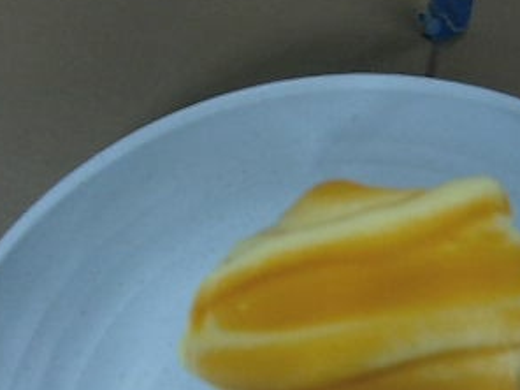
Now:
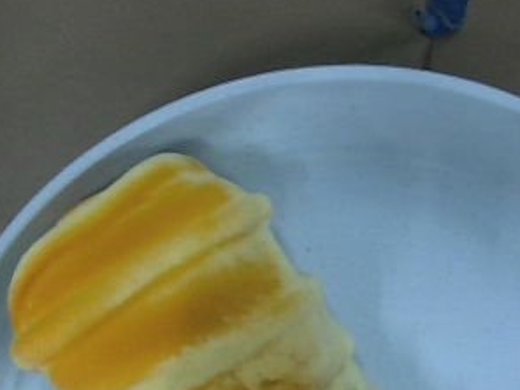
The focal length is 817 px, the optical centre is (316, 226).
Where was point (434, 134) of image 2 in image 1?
[443, 144]
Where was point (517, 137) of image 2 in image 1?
out of view
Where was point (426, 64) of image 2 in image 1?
[429, 70]
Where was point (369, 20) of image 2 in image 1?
[369, 24]
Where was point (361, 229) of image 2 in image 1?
hidden
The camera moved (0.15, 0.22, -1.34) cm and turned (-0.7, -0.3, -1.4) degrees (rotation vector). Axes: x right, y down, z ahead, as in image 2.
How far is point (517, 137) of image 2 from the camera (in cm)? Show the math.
Match in image 1: out of view, so can't triangulate
Depth by eye: about 19.4 cm
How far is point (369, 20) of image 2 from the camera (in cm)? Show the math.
Match in image 1: (369, 24)
Lens distortion: small
With the camera's turn undone = (369, 24) rotated by (0.7, 0.3, 1.4) degrees = (379, 15)
Shift in x = 379 - 369 = 10 px
Pixels from centre = 379 - 316 = 63 px
Depth = (focal length * move right - pixels from centre * move ahead) / shift = (817 * 0.15 - 63 * (-1.34)) / 10 = (122.55 - (-84.42)) / 10 = 206.97 / 10 = 20.7 cm
